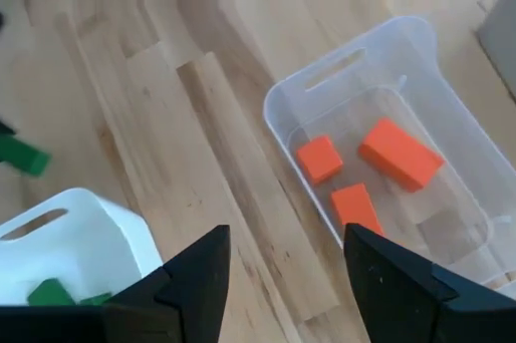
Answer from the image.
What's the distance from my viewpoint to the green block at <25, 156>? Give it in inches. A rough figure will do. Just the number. 11
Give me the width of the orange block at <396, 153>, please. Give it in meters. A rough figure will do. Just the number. 0.04
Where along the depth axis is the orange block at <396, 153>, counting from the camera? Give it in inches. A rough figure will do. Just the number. 10
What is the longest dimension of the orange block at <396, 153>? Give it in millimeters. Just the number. 60
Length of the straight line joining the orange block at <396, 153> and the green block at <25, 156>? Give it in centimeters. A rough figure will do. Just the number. 32
